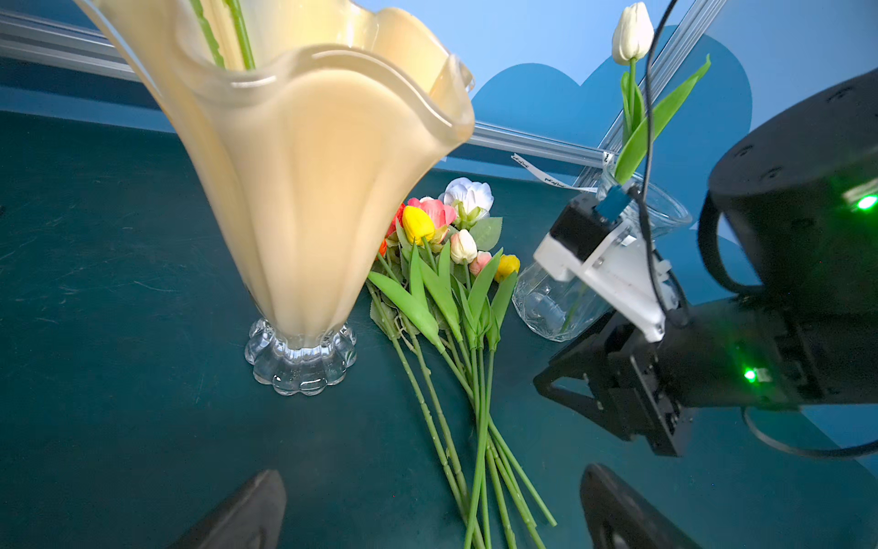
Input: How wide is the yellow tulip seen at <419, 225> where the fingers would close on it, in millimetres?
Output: about 37 millimetres
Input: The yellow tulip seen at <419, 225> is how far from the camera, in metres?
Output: about 0.335 metres
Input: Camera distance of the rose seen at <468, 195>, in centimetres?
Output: about 37.1 centimetres
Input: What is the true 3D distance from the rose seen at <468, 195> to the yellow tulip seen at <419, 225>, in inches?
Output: about 3.1 inches
